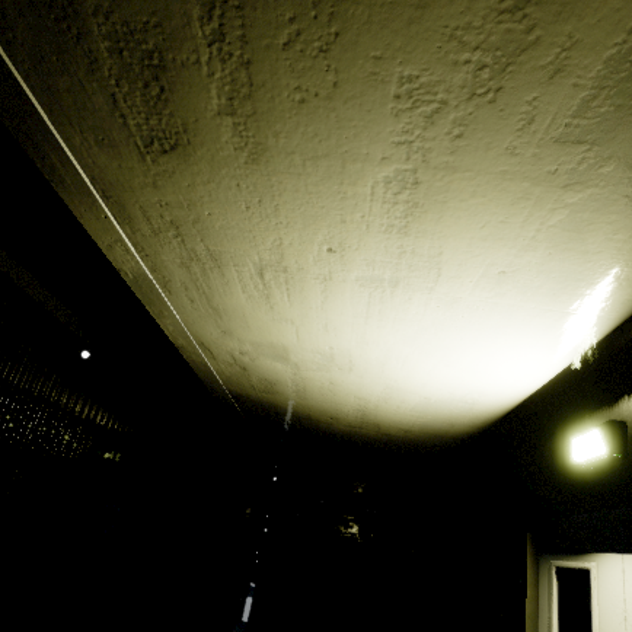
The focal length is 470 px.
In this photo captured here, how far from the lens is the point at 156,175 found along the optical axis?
8.70 ft

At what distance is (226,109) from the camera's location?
86.2 inches

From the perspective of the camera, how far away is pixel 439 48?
1.80m

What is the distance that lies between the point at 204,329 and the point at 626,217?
3.37 metres

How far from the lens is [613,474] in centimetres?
345

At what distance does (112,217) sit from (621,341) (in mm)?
3540

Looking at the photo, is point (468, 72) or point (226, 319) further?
point (226, 319)

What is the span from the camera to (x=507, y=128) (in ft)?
6.64

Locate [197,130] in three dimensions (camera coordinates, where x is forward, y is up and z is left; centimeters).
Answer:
(232, 87, 57)

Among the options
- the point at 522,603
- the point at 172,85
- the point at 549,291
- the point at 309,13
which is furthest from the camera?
the point at 522,603

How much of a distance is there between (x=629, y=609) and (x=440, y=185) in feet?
10.5

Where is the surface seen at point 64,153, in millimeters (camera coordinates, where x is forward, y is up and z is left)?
(2615, 863, 1364)

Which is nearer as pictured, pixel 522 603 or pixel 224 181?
pixel 224 181

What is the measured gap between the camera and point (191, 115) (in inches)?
88.7

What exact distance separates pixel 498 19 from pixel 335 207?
3.72 feet

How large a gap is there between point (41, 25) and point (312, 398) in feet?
14.8

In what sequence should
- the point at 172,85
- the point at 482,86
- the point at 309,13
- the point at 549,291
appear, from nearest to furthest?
the point at 309,13, the point at 482,86, the point at 172,85, the point at 549,291

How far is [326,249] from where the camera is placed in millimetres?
2971

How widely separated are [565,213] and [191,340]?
3506mm

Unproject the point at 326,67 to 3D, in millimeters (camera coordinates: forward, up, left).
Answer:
(1933, 946, -39)

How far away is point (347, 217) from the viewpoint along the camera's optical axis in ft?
8.78

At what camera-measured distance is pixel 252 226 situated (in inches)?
114

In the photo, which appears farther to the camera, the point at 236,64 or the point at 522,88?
the point at 236,64
